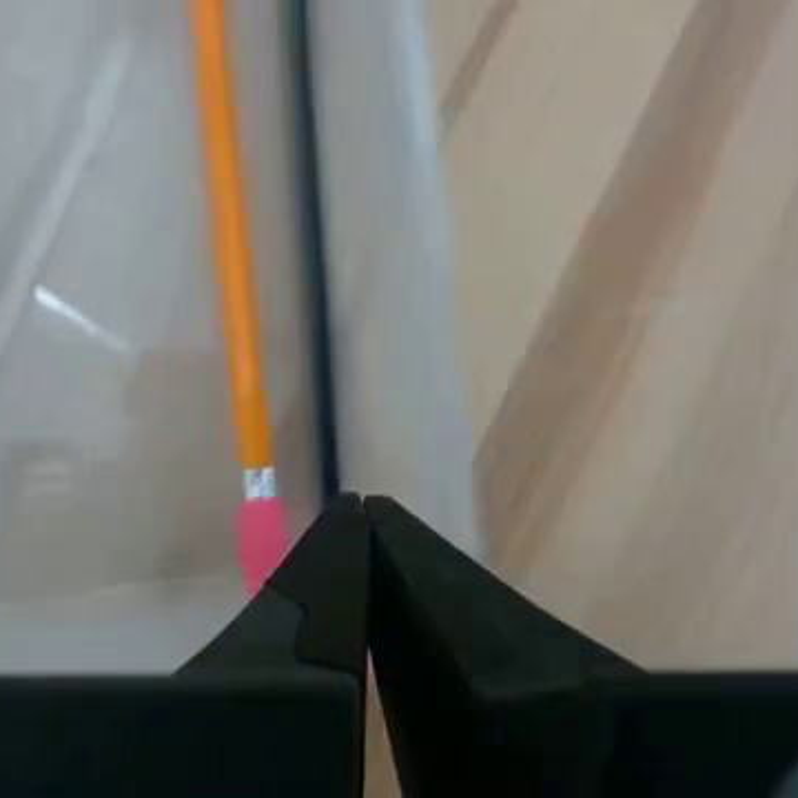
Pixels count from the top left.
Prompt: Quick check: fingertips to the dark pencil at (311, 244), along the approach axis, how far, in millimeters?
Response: 77 mm

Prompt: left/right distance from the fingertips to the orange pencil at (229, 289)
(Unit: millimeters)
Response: Left by 27 mm

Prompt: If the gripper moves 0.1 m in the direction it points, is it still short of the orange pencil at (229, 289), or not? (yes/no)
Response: No

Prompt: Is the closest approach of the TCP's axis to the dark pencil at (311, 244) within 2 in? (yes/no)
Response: Yes

